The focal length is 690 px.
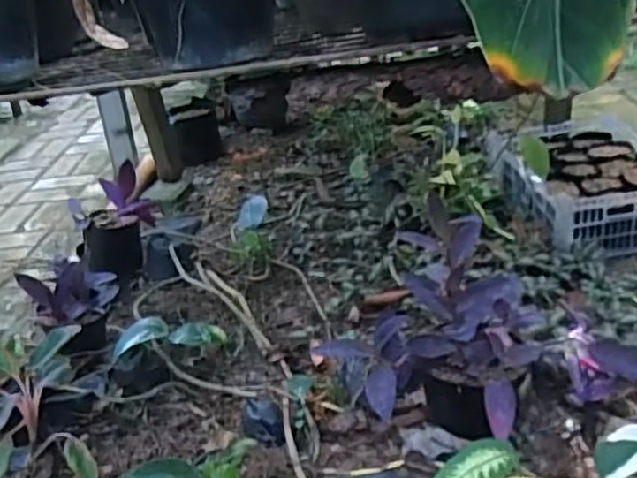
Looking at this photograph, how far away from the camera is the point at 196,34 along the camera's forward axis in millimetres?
521

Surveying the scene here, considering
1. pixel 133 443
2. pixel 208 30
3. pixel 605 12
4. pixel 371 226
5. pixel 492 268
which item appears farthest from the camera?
pixel 371 226

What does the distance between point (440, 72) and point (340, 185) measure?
1440mm

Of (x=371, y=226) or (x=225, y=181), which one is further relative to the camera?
(x=225, y=181)

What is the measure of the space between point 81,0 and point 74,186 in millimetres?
1282

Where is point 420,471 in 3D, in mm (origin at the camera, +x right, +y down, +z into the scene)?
(127, 294, 875)

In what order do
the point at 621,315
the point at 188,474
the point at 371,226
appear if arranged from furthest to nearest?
the point at 371,226, the point at 621,315, the point at 188,474

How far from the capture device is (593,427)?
1005 mm

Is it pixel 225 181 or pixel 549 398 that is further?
pixel 225 181

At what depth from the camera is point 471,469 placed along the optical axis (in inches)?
29.41

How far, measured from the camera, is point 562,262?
53.98 inches

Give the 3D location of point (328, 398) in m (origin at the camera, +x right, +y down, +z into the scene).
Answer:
(0.013, 0.256, 1.098)

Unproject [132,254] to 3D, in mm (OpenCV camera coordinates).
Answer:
(-409, 34, 1474)

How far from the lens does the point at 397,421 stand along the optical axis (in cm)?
105.8

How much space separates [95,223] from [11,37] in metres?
0.904

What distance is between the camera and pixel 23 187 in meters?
2.143

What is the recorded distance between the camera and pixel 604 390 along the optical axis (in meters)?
0.989

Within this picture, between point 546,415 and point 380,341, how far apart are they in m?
0.305

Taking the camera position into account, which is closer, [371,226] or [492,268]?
[492,268]

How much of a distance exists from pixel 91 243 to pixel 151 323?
1.174 ft

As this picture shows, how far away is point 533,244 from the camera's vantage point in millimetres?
1428

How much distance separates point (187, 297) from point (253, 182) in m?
0.680

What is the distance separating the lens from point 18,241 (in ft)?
5.810
